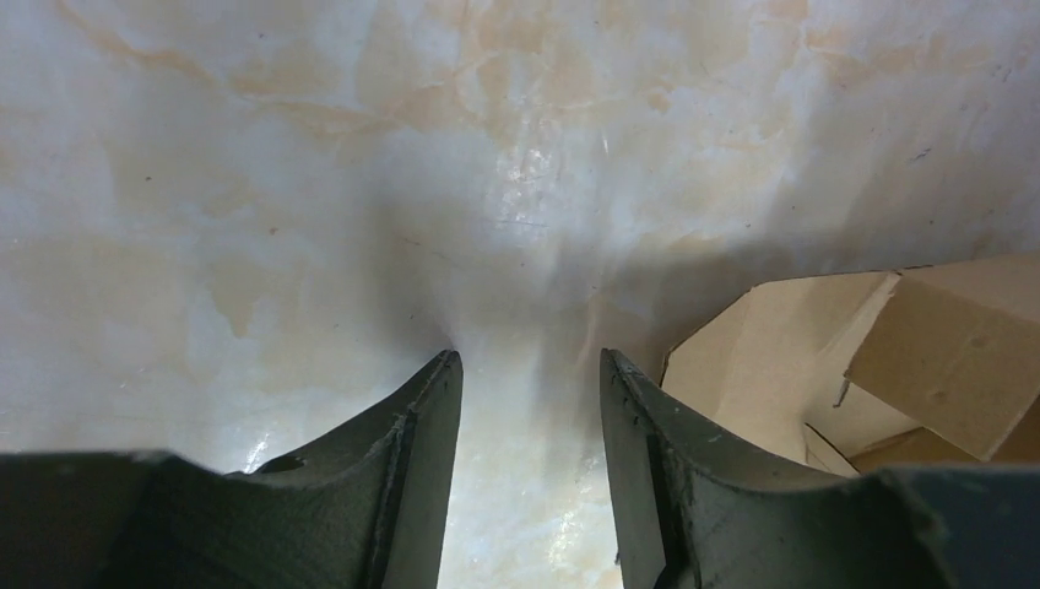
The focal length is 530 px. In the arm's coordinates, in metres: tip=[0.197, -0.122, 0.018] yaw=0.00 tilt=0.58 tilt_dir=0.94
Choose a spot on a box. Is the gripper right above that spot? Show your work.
Box: at (882, 356)
Spot straight below the gripper: (516, 346)
Gap right in the image ≈ 0.114 m
Gap up in the image ≈ -0.009 m
Image right, in the arm's axes = (cos(yaw), sin(yaw)) = (cos(0.00), sin(0.00)) = (1.000, 0.000)
Image up, in the arm's axes = (-sin(yaw), cos(yaw)) = (0.000, 1.000)
Move = gap right * image right + gap up * image up = 0.114 * (1.000, 0.000) + (-0.009) * (0.000, 1.000) = (0.114, -0.009) m
New position = tip + move = (0.197, -0.122) + (0.114, -0.009) = (0.311, -0.131) m
Distance to move = sqrt(0.114^2 + (-0.009)^2) = 0.114 m
Lined up (within 0.02 m)? 0.114 >= 0.02, so no
